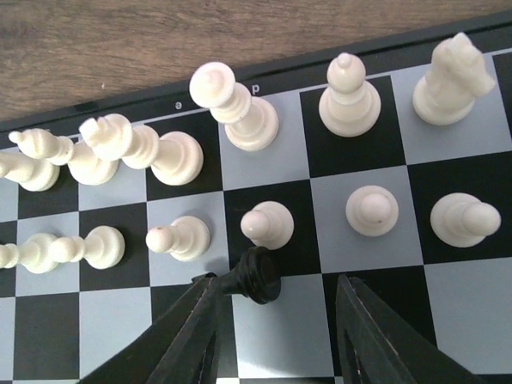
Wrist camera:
L/R offset to the black-and-grey checked chessboard at x=478, y=301 from the tips in cm? Format: JSON Use signs: + is left. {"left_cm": -5.9}
Report the depth value at the black-and-grey checked chessboard at x=478, y=301. Report lengths in cm. Format: JSON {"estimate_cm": 9.8}
